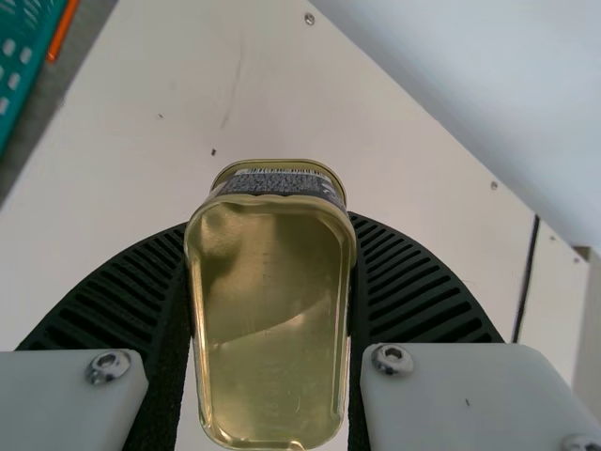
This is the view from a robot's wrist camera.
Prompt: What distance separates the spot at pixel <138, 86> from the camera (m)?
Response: ~0.324 meters

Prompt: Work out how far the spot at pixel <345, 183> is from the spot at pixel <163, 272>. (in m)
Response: ~0.373 meters

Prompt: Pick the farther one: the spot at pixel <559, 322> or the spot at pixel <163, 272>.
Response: The spot at pixel <559, 322>

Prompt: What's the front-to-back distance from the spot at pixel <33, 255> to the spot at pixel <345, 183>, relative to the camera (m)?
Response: ~0.178 meters

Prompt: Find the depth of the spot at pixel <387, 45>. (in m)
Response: ~0.505 meters

